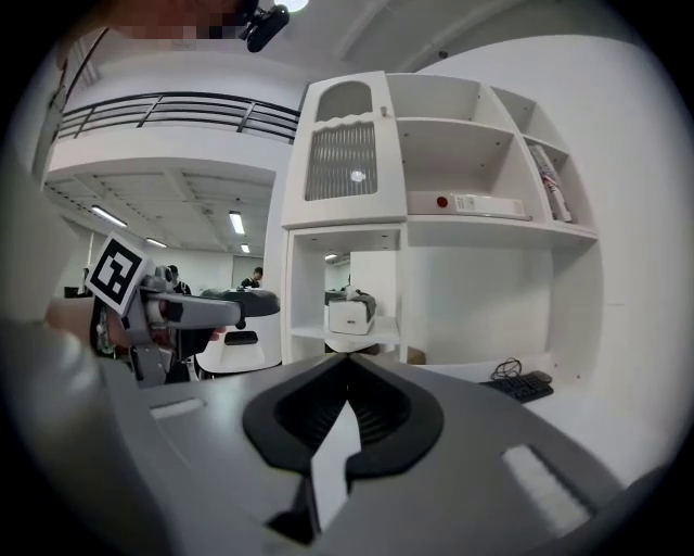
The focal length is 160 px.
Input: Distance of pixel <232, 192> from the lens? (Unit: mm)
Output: 2231mm
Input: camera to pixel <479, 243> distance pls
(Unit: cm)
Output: 44.9cm
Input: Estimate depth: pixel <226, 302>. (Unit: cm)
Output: 14.1cm
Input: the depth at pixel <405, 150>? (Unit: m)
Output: 0.460m
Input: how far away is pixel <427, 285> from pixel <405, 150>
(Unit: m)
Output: 0.788m
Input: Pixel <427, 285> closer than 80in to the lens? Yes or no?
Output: Yes
